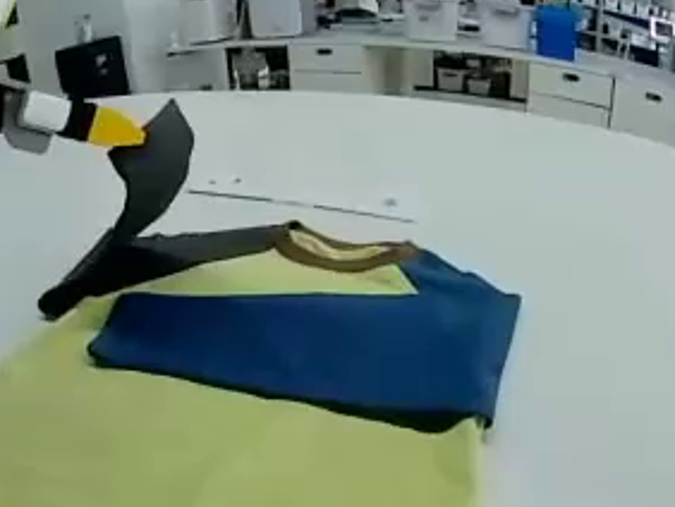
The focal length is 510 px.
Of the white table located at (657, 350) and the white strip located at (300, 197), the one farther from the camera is the white strip.
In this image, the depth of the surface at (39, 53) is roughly 272.2 cm.
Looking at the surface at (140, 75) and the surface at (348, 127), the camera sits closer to the surface at (348, 127).
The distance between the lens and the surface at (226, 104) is 109.0 cm.
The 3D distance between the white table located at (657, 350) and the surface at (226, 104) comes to 98.7 cm.
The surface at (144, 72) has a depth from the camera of 267.2 cm.
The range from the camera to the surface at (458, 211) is 55.6 cm.
